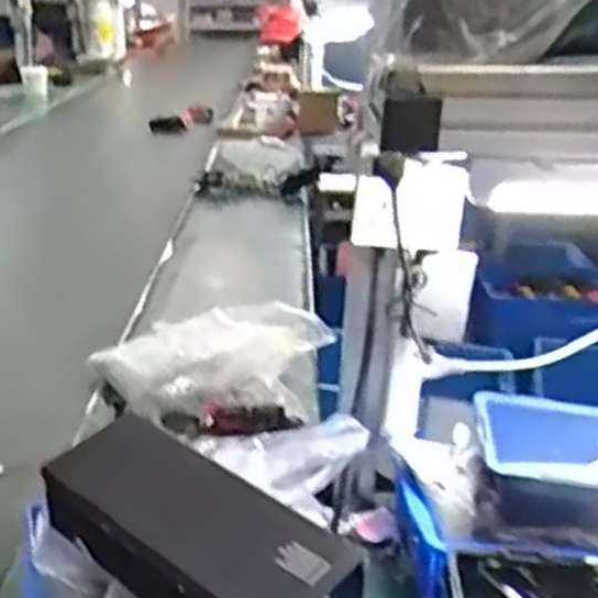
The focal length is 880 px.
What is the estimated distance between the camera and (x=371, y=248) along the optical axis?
78.6cm

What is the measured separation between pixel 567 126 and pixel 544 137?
0.016m

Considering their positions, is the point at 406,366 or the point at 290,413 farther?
the point at 290,413

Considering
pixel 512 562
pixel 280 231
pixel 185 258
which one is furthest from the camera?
pixel 280 231

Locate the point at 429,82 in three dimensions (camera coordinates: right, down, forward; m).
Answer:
(0.086, -0.145, 0.611)

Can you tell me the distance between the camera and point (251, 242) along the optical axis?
6.321 ft

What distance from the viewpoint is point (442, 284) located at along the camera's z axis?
0.787 m

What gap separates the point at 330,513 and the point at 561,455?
213 millimetres

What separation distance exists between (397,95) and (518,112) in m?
0.081

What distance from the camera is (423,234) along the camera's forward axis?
761 mm

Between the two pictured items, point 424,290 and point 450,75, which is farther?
point 424,290

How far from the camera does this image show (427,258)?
0.775 metres

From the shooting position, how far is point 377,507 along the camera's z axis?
911 millimetres

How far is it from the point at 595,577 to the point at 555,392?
66.79 inches

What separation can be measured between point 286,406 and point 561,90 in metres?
0.560

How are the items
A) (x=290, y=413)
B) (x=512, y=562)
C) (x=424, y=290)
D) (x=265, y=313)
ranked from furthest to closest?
1. (x=265, y=313)
2. (x=290, y=413)
3. (x=424, y=290)
4. (x=512, y=562)

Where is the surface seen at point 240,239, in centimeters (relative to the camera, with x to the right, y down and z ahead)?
(-13.0, -13.0, 190.9)

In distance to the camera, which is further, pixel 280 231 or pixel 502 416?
pixel 280 231

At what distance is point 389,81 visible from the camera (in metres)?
0.603

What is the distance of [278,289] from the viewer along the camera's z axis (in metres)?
1.888

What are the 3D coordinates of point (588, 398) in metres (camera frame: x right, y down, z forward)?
(0.740, 0.260, 2.389)

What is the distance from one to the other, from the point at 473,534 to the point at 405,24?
0.399 m

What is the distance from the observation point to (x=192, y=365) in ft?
3.581
